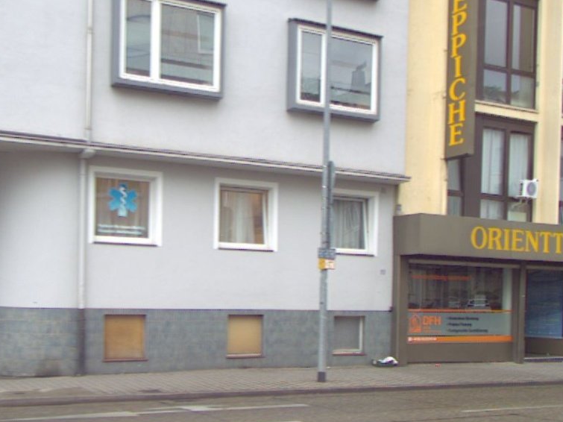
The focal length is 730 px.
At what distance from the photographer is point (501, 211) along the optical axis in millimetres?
20627

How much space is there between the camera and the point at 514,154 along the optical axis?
21303 mm

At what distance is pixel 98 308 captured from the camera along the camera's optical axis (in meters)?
14.0

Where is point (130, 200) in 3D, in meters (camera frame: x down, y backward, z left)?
(-0.23, -14.87, 3.08)

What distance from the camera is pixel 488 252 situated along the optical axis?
18.8 meters

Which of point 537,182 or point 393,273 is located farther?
point 537,182

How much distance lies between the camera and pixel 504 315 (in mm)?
20360

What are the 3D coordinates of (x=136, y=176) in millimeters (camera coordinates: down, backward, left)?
(-698, -14910, 2982)

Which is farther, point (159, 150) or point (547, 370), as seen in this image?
point (547, 370)

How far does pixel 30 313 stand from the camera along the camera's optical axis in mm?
13442

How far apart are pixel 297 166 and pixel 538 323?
1005 centimetres

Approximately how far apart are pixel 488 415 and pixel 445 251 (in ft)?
26.0

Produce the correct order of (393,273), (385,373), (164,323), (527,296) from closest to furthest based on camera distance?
1. (164,323)
2. (385,373)
3. (393,273)
4. (527,296)

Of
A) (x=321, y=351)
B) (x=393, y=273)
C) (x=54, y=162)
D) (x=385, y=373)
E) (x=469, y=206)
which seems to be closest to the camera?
(x=54, y=162)

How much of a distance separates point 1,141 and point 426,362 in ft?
35.6

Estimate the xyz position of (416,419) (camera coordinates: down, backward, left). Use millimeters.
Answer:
(2696, -10011, -1794)

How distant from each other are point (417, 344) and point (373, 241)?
2.75 meters

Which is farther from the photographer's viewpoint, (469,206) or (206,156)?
(469,206)

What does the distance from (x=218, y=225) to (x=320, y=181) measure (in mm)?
2632

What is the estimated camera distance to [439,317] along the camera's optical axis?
19.1 m

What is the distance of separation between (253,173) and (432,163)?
195 inches

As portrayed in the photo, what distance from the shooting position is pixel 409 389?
13949 mm

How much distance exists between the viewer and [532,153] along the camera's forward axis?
21.2 meters
